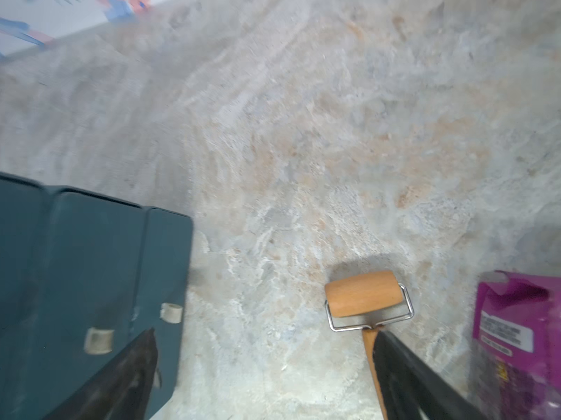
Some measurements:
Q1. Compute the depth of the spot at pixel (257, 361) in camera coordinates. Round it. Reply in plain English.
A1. The camera is 10 in from the spot at pixel (257, 361).

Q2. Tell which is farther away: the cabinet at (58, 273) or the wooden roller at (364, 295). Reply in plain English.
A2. Farther: the wooden roller

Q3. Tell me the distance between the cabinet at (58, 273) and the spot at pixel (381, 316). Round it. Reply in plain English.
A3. Around 10 in.

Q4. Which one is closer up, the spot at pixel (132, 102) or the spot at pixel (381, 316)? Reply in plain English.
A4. Should be the spot at pixel (381, 316).

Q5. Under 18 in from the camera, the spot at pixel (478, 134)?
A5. yes

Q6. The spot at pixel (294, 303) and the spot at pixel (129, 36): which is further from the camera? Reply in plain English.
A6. The spot at pixel (129, 36) sits farther back.

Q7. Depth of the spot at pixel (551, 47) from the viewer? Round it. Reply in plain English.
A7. It's roughly 9 in from the lens.

